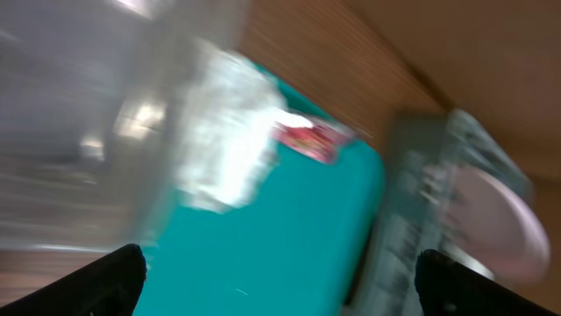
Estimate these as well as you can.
- Which is at less depth: point (508, 132) or point (107, 75)?
- Point (107, 75).
